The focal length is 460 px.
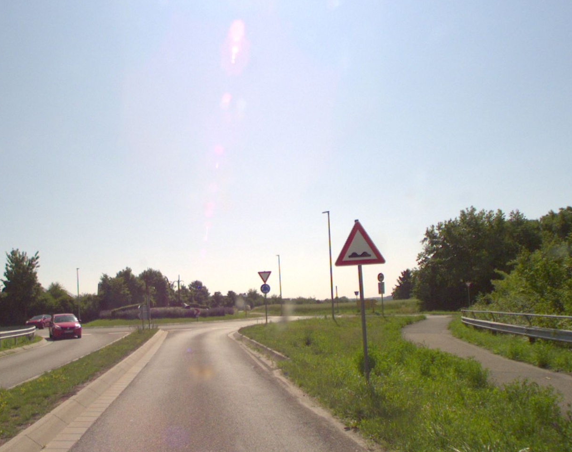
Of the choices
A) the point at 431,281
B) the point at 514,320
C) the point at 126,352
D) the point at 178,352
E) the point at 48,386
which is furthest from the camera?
the point at 431,281

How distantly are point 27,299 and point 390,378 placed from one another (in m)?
61.1

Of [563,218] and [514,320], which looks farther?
[563,218]

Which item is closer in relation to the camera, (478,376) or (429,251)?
(478,376)

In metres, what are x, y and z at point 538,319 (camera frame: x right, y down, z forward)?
(7.66, 3.02, 15.97)

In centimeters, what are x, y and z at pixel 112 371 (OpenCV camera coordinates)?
(-356, 290, 860)

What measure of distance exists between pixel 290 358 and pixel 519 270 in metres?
16.0

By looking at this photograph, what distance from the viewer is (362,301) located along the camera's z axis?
50.2 metres

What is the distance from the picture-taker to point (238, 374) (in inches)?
345

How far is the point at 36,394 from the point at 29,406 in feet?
2.44

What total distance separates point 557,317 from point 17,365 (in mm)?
16344

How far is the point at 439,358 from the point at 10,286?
62.4 metres

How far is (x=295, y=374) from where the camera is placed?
28.6 ft

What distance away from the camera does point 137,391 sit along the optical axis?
6.60 m

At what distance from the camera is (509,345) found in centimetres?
1428

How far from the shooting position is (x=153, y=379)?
314 inches

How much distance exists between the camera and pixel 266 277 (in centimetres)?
2851

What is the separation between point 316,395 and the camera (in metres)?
6.64

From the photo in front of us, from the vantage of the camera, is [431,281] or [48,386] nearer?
[48,386]

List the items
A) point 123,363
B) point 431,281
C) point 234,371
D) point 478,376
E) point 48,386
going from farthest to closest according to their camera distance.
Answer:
point 431,281 > point 123,363 > point 234,371 > point 478,376 > point 48,386

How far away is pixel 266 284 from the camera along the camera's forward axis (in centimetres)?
2846

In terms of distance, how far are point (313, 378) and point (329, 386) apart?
2.85 ft

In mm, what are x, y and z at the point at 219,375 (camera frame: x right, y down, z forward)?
(-1290, 2791, 8366)
